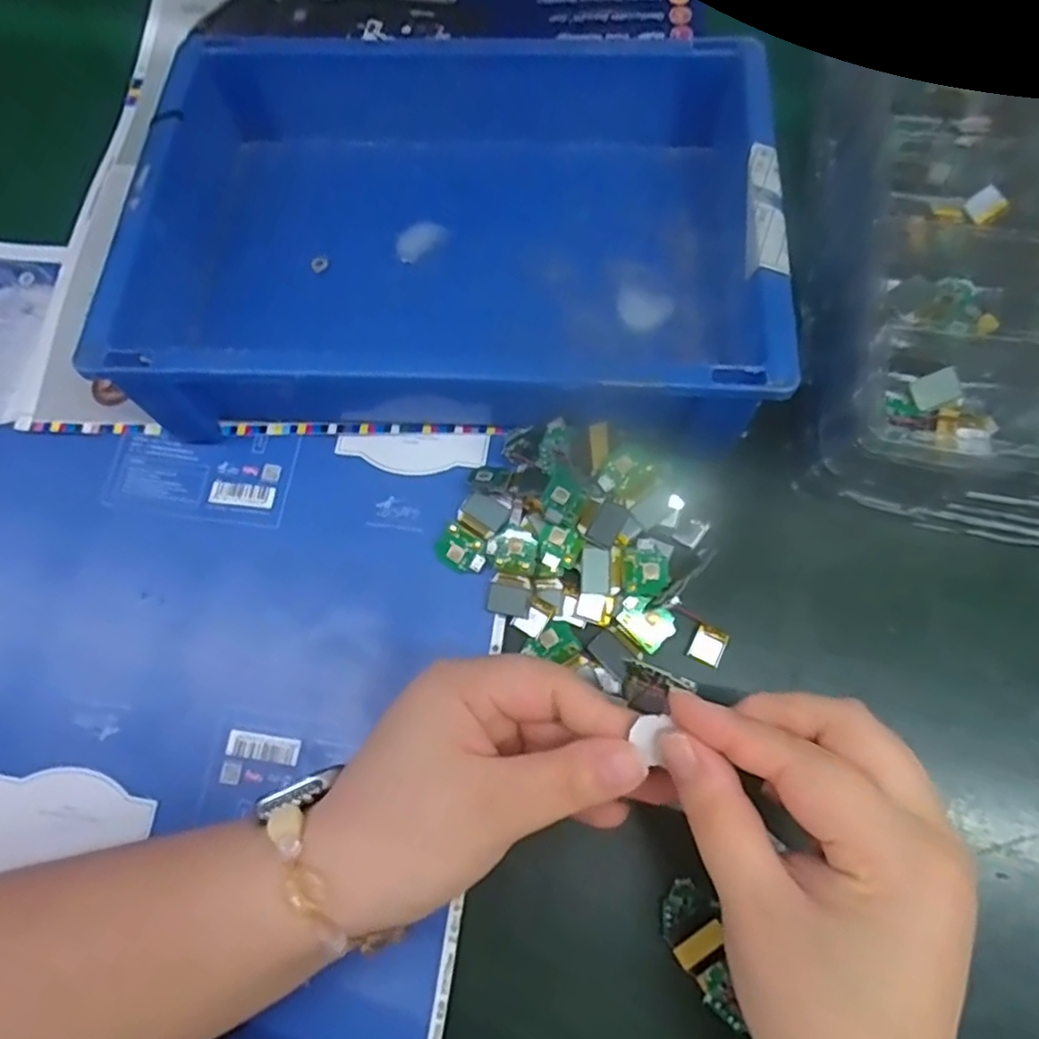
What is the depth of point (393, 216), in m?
0.32
